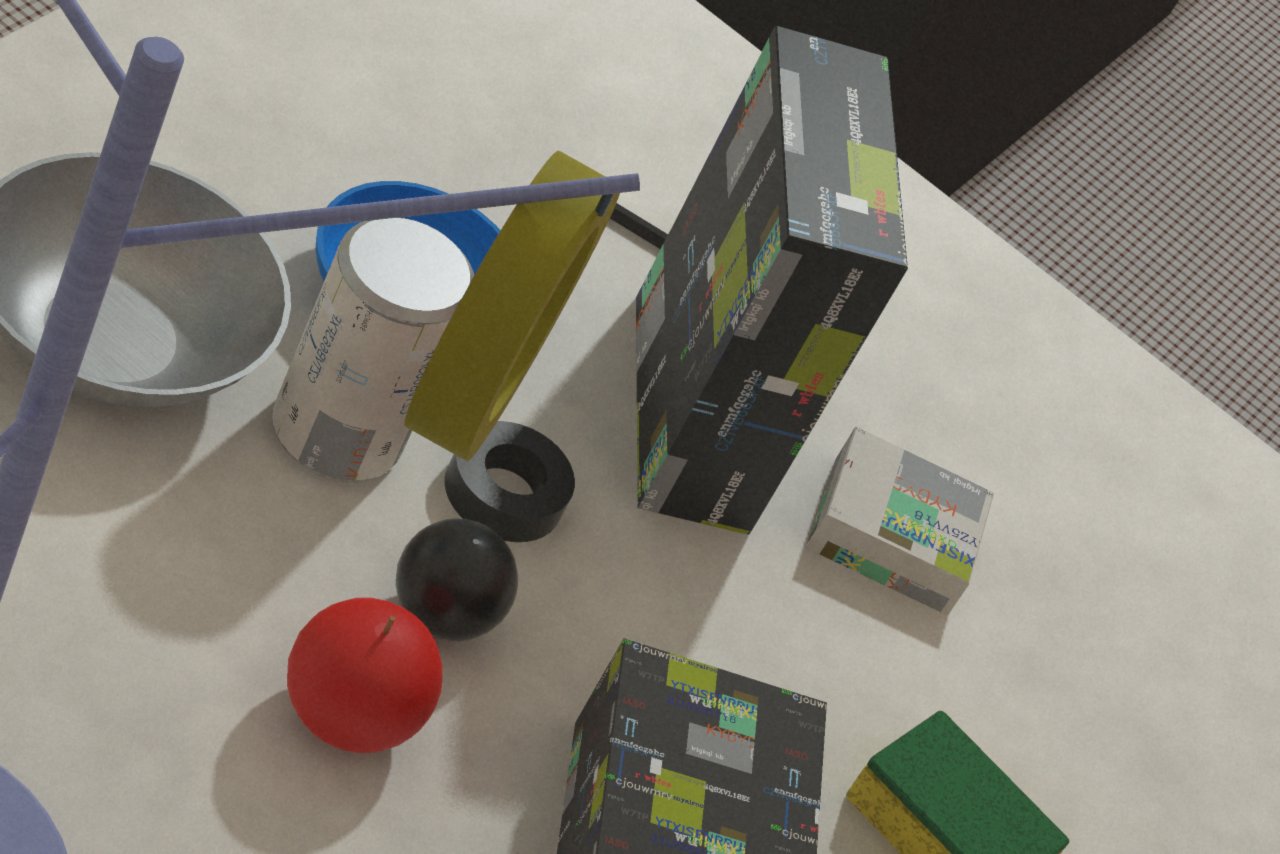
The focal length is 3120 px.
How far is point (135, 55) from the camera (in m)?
0.94
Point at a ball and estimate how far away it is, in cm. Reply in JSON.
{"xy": [457, 579], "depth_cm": 141.5}
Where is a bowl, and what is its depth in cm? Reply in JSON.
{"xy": [154, 295], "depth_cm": 152.8}
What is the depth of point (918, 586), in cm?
157.4
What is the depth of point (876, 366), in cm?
169.0
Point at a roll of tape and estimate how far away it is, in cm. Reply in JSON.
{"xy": [507, 313], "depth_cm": 100.2}
